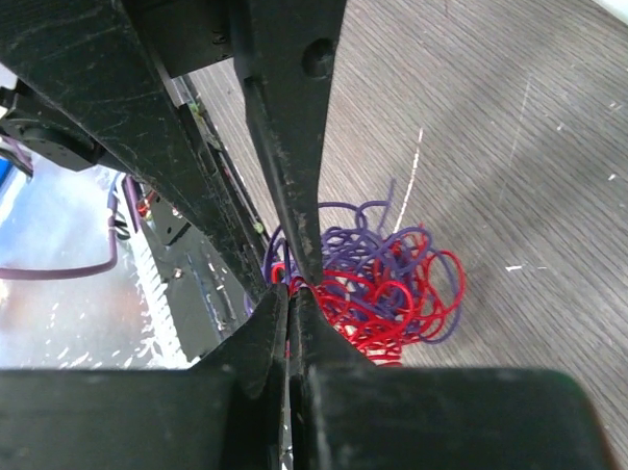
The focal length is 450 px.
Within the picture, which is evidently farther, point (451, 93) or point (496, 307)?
point (451, 93)

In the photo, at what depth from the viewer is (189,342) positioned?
1.157 ft

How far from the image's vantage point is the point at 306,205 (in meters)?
0.12

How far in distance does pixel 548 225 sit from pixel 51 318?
20.82 inches

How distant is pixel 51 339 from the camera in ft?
1.66

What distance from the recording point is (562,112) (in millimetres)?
224

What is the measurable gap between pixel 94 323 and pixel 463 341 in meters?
0.38

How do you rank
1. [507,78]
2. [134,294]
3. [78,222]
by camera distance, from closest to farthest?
[507,78] → [134,294] → [78,222]

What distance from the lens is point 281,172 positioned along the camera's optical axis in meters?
0.12

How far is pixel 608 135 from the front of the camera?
0.21 metres

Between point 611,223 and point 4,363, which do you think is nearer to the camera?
point 611,223

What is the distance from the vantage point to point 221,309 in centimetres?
34.1

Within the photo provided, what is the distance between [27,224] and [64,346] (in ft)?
0.84

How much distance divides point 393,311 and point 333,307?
0.03 meters

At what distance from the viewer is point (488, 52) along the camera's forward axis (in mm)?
255

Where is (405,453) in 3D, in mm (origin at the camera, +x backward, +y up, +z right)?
(-30, -15, 6)

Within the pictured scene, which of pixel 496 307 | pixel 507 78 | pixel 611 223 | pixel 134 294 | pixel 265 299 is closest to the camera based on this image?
pixel 265 299

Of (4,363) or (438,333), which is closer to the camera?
(438,333)

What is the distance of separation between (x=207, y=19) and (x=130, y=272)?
14.21 inches

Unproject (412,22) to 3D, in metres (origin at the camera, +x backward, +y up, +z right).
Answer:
(-0.292, 0.137, 0.063)

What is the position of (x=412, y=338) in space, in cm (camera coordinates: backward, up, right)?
(-23.0, -5.3, 5.0)

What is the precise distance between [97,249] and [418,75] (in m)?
0.39

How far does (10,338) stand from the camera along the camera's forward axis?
0.58m
